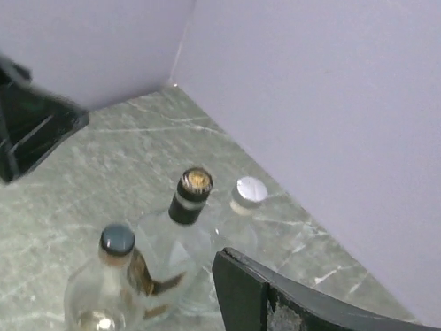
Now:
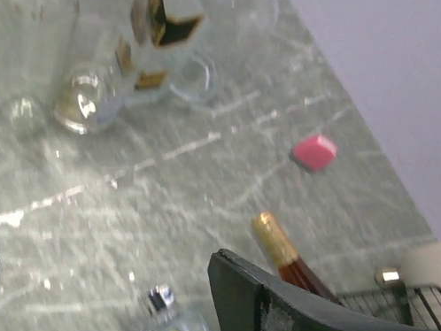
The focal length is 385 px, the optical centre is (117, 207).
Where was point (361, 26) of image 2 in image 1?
[349, 203]
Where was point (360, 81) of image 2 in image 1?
[367, 251]
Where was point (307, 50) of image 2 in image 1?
[306, 227]
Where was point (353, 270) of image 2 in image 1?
out of view
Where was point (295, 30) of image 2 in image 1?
[289, 210]
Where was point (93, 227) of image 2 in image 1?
out of view
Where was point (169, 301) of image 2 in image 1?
out of view
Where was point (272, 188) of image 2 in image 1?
out of view
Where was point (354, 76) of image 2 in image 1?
[359, 246]
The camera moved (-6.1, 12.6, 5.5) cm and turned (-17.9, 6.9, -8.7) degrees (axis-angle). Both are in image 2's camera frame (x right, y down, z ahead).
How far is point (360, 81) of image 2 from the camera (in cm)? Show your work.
In image 1: (367, 251)
Lens distortion: small
With the camera's turn undone = (367, 251) rotated by (17.9, -6.9, 8.7) degrees = (305, 163)
Parallax in y = 163 − 81 = 82 px
Pixels from centre = 163 − 207 = -44 px
Depth = (focal length × move down − pixels from centre × move ahead) ÷ parallax = (385 × 12.6 − (-44) × 5.5) ÷ 82 = (4851 − (-242)) ÷ 82 = 5093 ÷ 82 = 62.1 cm
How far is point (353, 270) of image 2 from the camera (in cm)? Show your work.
In image 1: out of view, so can't triangulate
Estimated depth ≈ 52.9 cm
